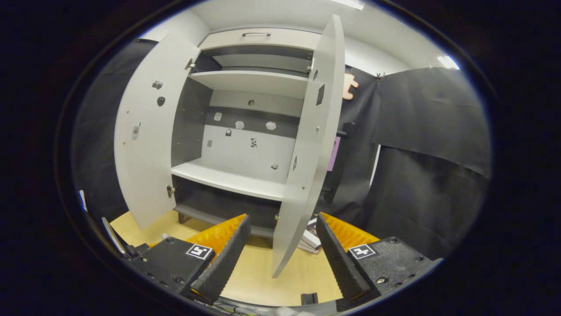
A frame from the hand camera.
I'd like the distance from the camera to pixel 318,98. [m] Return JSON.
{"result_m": 0.223}
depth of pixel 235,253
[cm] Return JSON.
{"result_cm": 8.6}
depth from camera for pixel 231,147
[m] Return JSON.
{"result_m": 0.702}
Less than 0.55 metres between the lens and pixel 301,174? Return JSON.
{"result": true}
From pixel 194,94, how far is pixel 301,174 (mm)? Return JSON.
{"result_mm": 608}
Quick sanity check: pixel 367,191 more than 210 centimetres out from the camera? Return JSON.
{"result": false}
